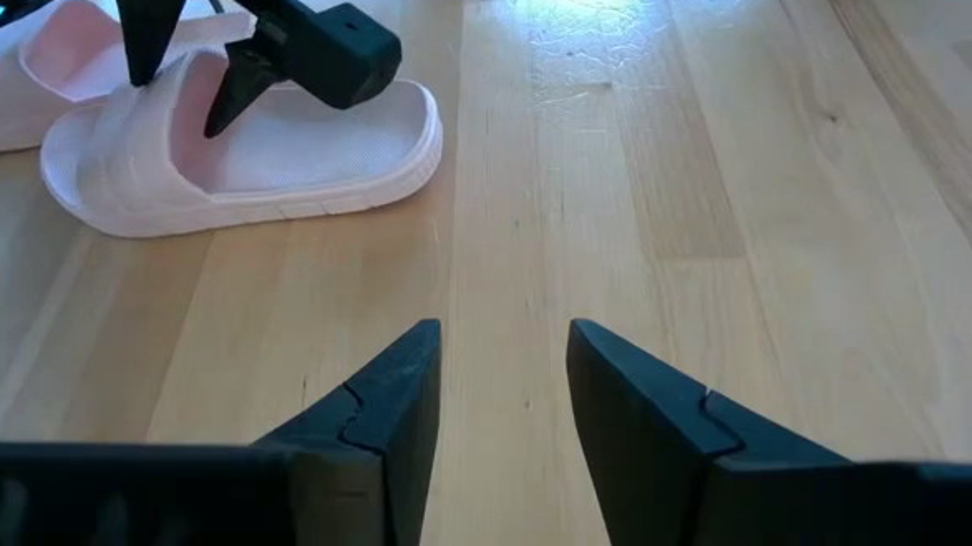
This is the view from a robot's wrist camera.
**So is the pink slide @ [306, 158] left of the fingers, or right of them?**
left

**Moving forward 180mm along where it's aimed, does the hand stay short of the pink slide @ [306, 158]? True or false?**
true

